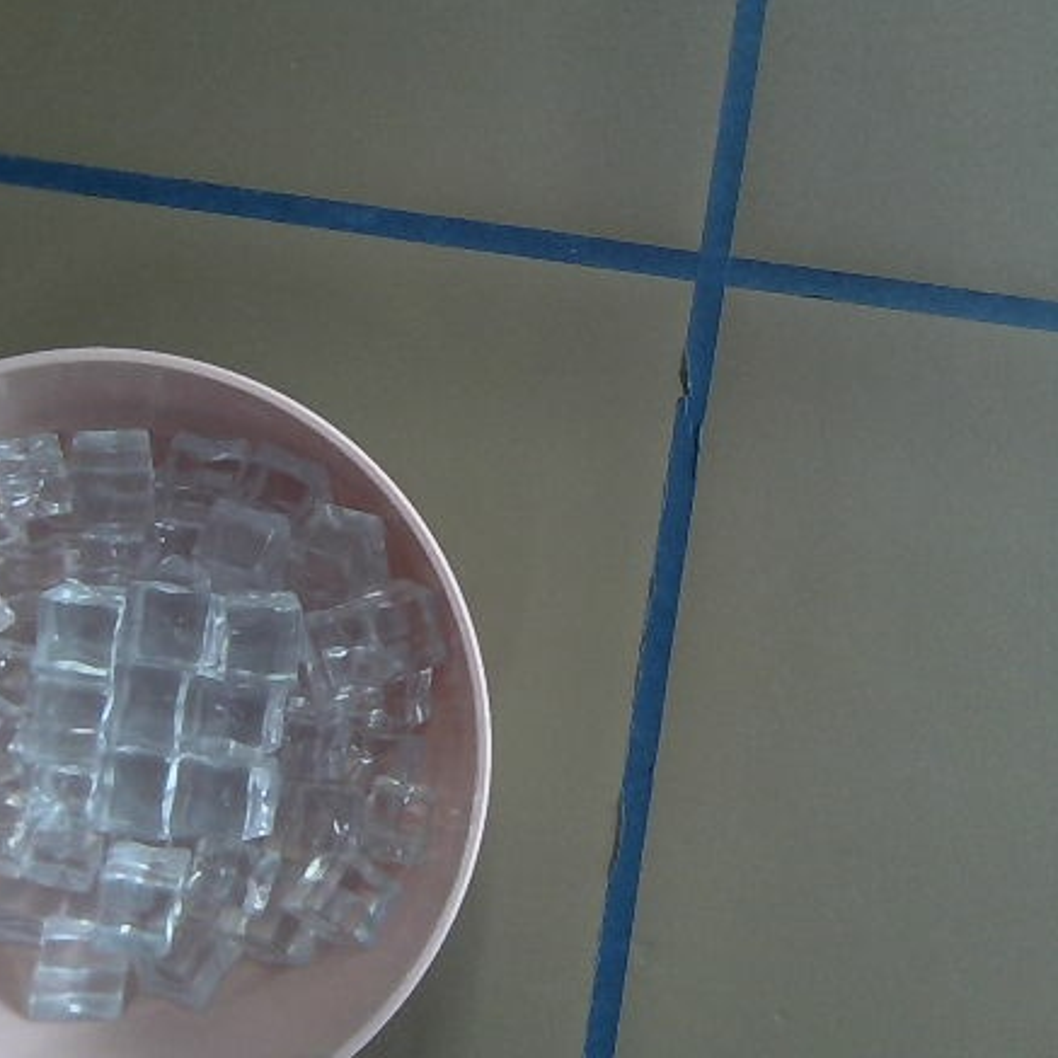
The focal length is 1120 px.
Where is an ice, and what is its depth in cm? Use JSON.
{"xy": [30, 475], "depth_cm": 32.8}
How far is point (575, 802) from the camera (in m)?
0.38
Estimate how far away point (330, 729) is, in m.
0.33
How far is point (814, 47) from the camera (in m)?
0.39
